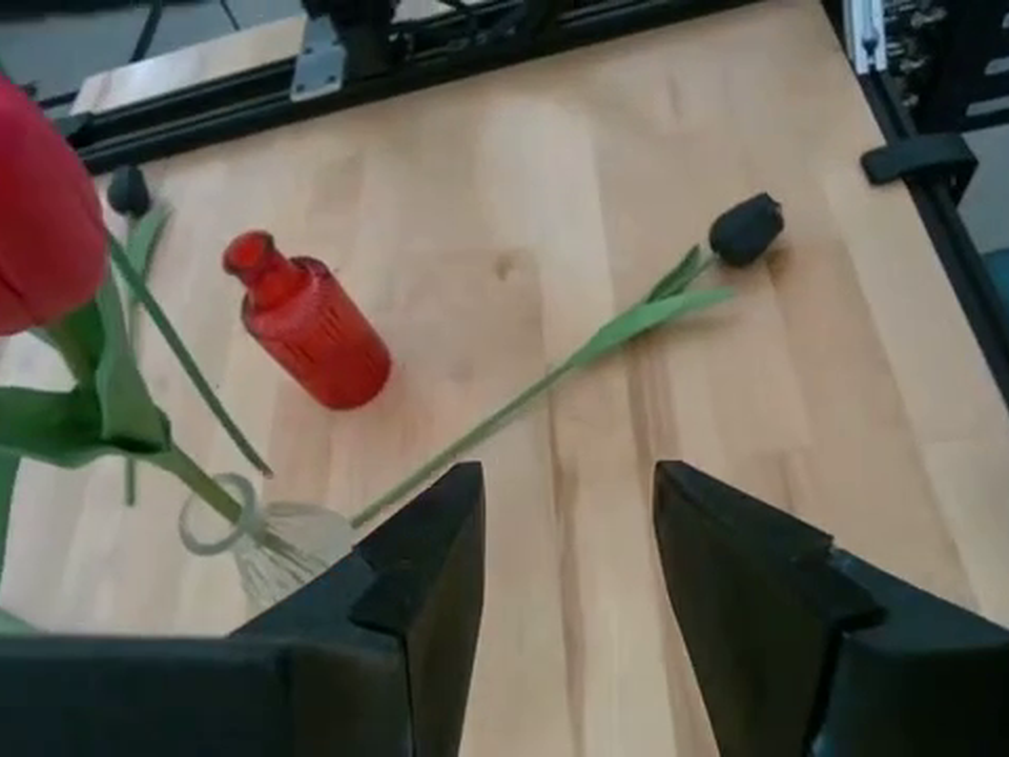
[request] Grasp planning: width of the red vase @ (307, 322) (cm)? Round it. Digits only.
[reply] 5
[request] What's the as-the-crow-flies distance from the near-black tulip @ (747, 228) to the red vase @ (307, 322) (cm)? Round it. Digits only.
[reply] 26
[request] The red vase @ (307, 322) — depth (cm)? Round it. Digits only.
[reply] 38
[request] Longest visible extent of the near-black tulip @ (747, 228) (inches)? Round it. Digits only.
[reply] 2
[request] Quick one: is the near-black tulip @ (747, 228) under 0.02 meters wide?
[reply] no
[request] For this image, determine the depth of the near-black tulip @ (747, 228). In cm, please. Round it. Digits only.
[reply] 40
